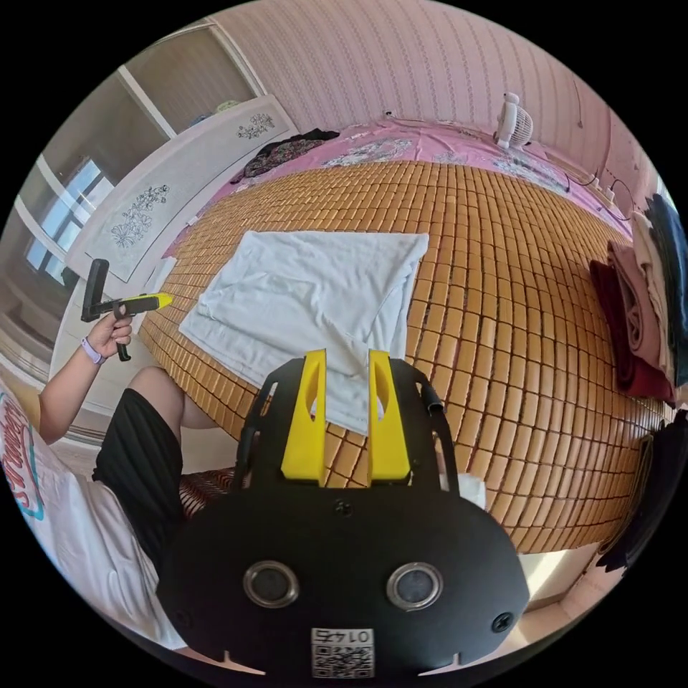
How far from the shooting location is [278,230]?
0.470m

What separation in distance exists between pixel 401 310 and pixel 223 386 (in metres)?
0.323

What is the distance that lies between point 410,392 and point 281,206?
68.7 centimetres

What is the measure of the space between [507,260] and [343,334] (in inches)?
12.38

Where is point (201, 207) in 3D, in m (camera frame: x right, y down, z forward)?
(-0.926, -0.914, 0.901)

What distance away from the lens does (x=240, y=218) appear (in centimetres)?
59.4

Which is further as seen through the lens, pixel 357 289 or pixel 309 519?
pixel 357 289

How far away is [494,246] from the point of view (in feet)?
0.915

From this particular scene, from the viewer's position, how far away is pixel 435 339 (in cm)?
24.8

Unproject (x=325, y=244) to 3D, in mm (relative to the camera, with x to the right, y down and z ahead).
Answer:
(-40, -214, 378)

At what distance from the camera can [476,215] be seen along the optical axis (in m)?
0.310

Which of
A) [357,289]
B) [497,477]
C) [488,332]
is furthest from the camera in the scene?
[357,289]

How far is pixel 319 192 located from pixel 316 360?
0.630 m

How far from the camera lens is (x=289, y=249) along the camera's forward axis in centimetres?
40.6

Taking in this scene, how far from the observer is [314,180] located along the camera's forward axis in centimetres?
56.0

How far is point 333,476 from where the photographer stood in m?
0.221

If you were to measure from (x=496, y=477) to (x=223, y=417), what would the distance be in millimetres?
409

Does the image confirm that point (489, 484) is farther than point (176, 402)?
No

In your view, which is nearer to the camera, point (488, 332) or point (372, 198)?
point (488, 332)

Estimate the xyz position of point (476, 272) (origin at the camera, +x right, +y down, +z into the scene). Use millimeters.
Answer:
(208, -121, 263)

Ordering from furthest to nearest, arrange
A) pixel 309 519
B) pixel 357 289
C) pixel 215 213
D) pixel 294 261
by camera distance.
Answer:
pixel 215 213 > pixel 294 261 > pixel 357 289 > pixel 309 519

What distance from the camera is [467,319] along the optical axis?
0.242 m

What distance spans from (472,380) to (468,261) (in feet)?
0.651
